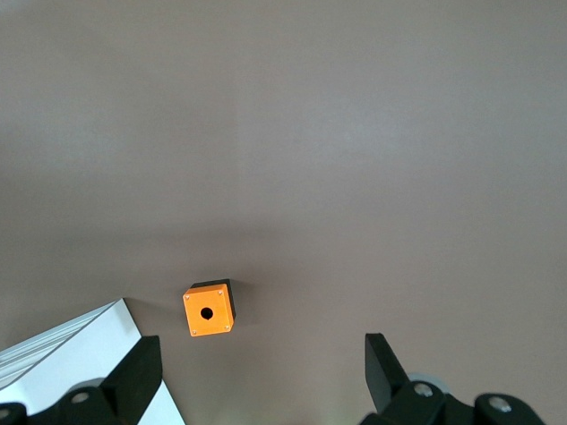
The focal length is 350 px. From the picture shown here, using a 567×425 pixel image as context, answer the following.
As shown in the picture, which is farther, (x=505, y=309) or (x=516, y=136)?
(x=505, y=309)

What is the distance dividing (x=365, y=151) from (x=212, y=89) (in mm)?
294

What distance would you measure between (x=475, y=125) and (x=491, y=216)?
16.9 cm

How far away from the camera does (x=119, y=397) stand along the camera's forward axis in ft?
0.375

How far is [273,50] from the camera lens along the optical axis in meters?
0.605

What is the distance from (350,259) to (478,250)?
9.38 inches

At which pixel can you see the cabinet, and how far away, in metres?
(78, 355), 0.504 metres

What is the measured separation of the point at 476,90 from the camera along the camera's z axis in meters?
0.601

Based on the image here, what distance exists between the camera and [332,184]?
631mm

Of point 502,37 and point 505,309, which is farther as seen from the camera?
point 505,309

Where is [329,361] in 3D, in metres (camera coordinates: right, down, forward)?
(0.090, 0.292, 0.675)

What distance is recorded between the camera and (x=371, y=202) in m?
0.633

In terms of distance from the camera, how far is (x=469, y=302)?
65.0 cm

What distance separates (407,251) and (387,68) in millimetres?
331

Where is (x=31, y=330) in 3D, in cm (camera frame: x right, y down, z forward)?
(-50.1, 23.6, 68.6)

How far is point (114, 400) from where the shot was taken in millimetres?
113

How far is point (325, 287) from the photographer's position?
656mm
